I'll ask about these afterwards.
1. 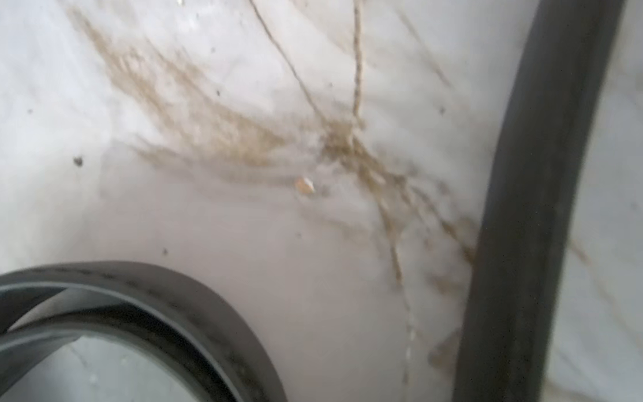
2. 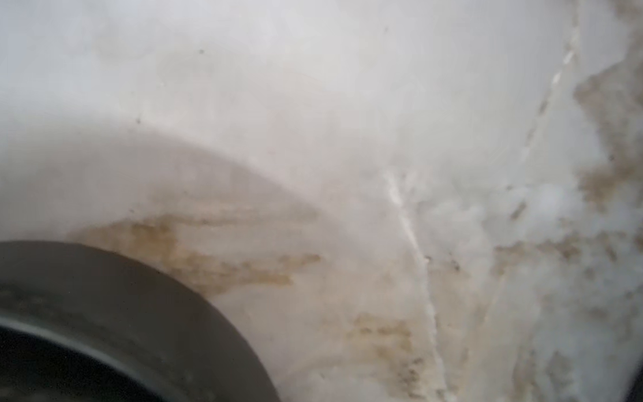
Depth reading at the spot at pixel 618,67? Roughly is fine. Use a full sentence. The estimated depth of the spot at pixel 618,67 from the camera is 9 cm.
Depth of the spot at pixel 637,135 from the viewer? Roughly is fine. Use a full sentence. Seen from the camera, the spot at pixel 637,135 lies at a depth of 10 cm.
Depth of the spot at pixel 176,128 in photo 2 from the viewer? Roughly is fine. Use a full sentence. The z-distance from the camera to the spot at pixel 176,128 in photo 2 is 8 cm.
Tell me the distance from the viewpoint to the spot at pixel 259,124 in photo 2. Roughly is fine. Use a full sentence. The image puts the spot at pixel 259,124 in photo 2 at a depth of 8 cm.
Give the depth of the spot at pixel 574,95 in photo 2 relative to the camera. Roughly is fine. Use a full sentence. The distance from the camera to the spot at pixel 574,95 in photo 2 is 9 cm.
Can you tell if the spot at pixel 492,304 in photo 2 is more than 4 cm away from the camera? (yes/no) Yes.
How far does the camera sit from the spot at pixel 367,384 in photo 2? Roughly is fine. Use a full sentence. Judging by eye, the spot at pixel 367,384 in photo 2 is 9 cm from the camera.
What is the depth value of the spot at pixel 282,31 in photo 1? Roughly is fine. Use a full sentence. The range from the camera to the spot at pixel 282,31 in photo 1 is 11 cm.
